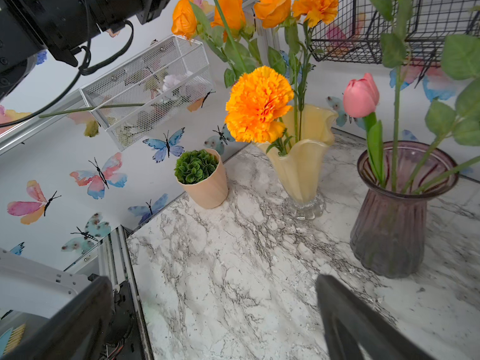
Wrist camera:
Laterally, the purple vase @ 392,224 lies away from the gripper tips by 25.5 centimetres to the right.
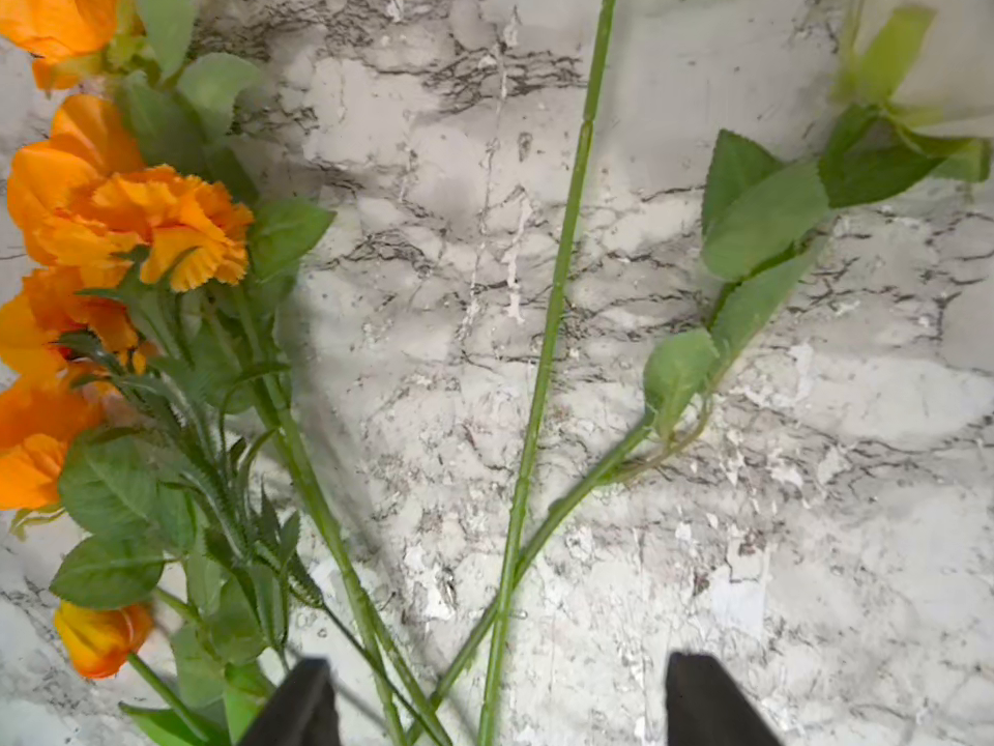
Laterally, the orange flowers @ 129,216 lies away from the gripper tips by 12.9 centimetres to the left.
